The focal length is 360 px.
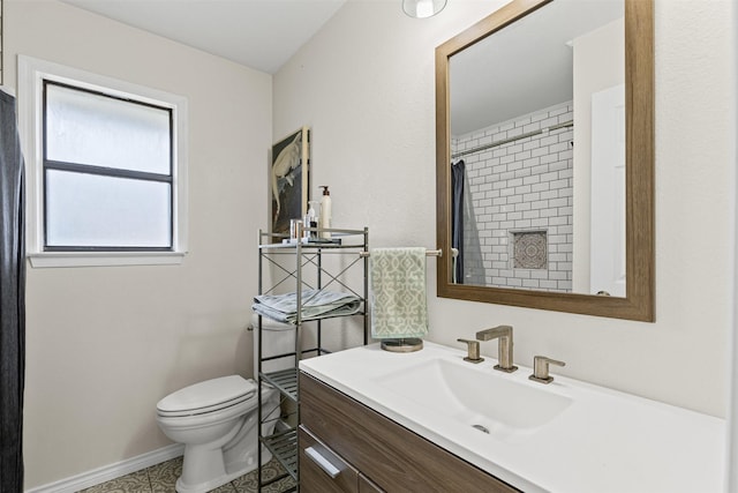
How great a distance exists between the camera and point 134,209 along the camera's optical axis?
7.09ft

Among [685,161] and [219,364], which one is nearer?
[685,161]

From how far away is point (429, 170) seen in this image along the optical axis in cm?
141

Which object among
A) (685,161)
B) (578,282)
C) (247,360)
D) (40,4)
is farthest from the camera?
(247,360)

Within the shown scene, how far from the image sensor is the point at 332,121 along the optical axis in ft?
6.49

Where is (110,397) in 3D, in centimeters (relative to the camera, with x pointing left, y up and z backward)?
(143, -83, -199)

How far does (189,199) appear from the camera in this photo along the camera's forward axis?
2252 mm

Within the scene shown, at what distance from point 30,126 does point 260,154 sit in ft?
3.92

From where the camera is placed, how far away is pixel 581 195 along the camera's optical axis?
1.00 m

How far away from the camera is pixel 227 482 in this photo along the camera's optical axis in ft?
6.20

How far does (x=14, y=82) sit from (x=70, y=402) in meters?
1.62

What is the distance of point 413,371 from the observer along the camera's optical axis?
1131mm

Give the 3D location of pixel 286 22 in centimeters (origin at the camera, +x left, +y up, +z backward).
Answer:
(46, 125, -201)

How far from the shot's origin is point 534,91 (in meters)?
1.10

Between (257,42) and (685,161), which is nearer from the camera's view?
(685,161)

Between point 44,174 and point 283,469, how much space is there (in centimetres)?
202

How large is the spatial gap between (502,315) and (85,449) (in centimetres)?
224

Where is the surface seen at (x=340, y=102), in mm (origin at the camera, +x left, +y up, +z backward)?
(150, 765, -1909)

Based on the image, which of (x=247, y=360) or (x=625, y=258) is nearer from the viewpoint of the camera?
(x=625, y=258)

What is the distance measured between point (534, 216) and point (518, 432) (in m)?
0.61

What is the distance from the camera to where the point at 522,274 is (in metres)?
1.12

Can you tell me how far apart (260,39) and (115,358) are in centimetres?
203

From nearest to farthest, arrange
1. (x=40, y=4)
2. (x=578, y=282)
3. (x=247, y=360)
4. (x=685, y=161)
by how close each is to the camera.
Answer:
(x=685, y=161)
(x=578, y=282)
(x=40, y=4)
(x=247, y=360)
